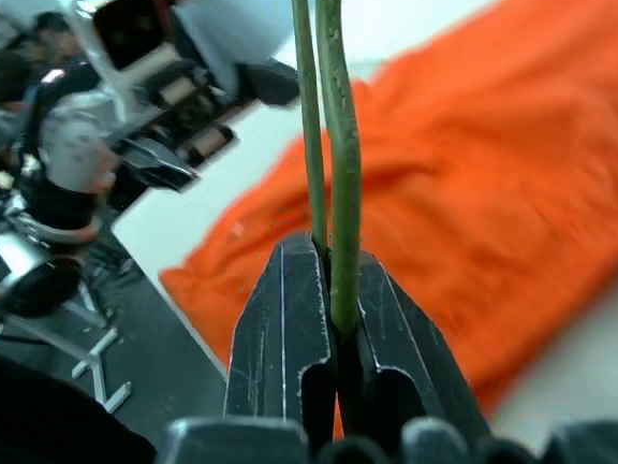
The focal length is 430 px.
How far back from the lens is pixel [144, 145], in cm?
22.5 centimetres

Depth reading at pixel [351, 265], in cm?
6.5 centimetres

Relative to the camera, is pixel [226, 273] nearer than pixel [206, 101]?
no

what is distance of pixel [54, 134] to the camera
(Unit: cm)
29.0 centimetres

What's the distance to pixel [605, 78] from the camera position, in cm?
27.6 centimetres

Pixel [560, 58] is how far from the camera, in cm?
30.8 centimetres

